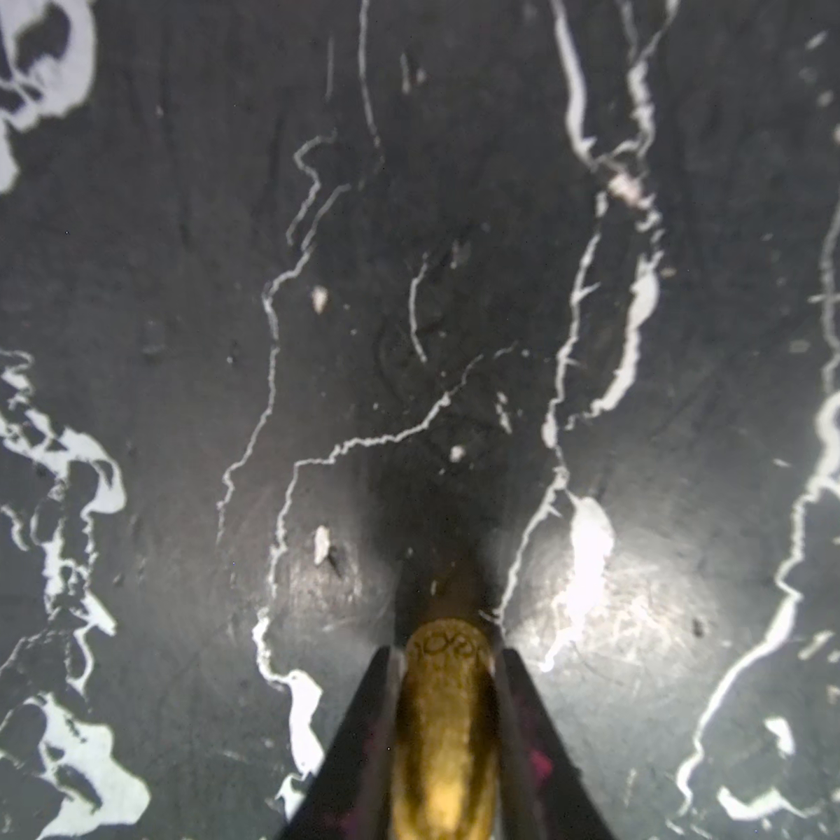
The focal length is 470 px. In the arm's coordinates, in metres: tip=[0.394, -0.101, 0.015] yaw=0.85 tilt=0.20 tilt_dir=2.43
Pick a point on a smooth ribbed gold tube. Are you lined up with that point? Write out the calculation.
Smooth ribbed gold tube: pixel (447, 701)
Where the gripper would land: (454, 675)
Offset right in the image ≈ -0.001 m
Offset up in the image ≈ 0.007 m (as if seen from straight overhead; perspective puts the point's pixel below the landing spot)
Image right, in the arm's axes = (cos(yaw), sin(yaw)) = (cos(0.85), sin(0.85)) = (0.660, 0.751)
Image up, in the arm's axes = (-sin(yaw), cos(yaw)) = (-0.751, 0.660)
Move = offset right * image right + offset up * image up = -0.001 * (0.660, 0.751) + 0.007 * (-0.751, 0.660) = (-0.006, 0.004) m
New position = tip + move = (0.394, -0.101) + (-0.006, 0.004) = (0.388, -0.097) m
Length of the move = sqrt((-0.006)^2 + 0.004^2) = 0.007 m
Lined up (within 0.02 m)? 0.007 < 0.02, so yes
